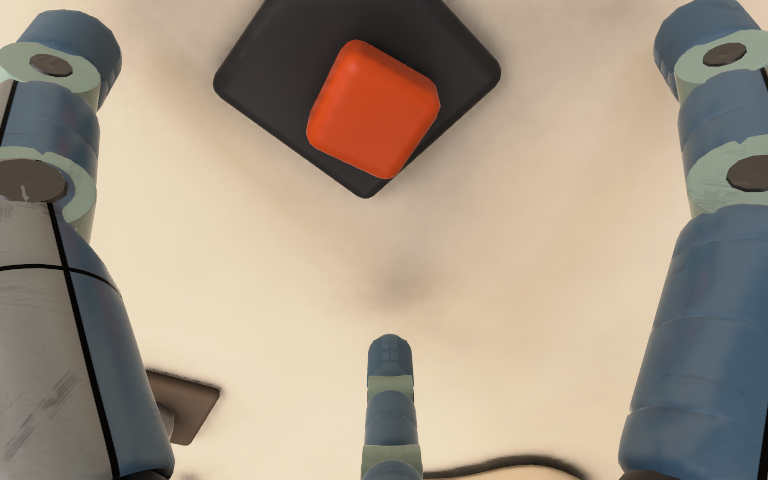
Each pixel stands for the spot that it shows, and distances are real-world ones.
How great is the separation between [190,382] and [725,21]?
0.887 feet

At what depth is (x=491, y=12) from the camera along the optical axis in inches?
5.03

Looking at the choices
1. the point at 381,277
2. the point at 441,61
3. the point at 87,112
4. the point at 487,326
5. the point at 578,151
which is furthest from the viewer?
the point at 487,326

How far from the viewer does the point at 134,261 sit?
19.3cm

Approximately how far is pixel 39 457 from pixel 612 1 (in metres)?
0.15

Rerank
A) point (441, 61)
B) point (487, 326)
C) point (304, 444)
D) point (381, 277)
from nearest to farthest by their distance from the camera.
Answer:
point (441, 61) → point (381, 277) → point (487, 326) → point (304, 444)

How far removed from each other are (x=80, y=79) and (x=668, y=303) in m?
0.11

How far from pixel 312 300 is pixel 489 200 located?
93 millimetres

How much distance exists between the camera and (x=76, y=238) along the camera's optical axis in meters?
0.06

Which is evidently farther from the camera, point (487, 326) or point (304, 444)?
point (304, 444)

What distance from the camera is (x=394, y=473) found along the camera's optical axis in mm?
124

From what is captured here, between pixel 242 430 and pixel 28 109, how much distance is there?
0.874 ft

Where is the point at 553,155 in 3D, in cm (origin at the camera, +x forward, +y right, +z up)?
(15.9, 6.0, 3.0)

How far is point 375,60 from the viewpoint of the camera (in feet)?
0.37

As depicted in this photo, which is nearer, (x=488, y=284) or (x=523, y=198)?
(x=523, y=198)

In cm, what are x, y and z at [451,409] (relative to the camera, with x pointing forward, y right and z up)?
(27.8, 4.1, -10.4)

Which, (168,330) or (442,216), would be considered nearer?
(442,216)

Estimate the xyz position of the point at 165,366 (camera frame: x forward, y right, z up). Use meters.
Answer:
(0.246, -0.119, -0.069)

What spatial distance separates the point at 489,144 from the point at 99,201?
14.7 cm

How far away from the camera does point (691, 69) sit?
3.44 inches

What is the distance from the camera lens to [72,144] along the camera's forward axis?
77 millimetres

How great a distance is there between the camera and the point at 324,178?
0.17 meters

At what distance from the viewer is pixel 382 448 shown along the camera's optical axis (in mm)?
137
